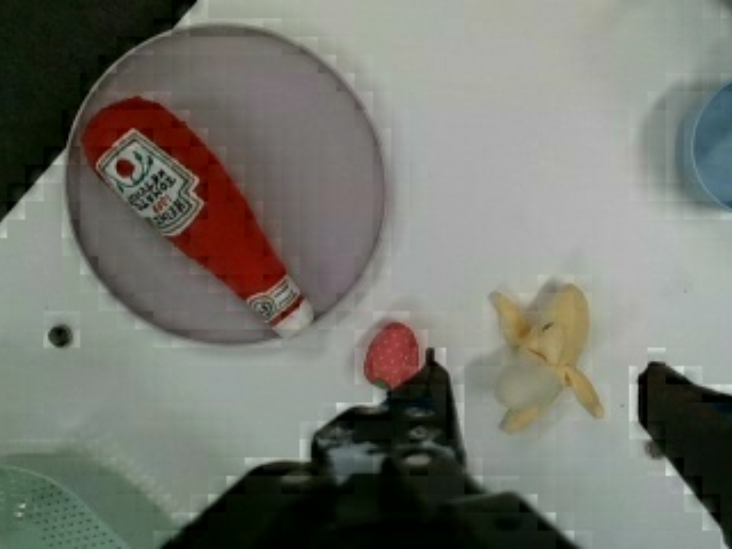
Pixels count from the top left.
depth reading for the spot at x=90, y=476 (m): 0.574
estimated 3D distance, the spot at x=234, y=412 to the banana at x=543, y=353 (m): 0.251
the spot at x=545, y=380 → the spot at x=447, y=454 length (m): 0.465
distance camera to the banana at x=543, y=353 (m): 0.549
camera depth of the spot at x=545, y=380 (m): 0.557
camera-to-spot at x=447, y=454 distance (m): 0.114
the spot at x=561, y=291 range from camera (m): 0.559
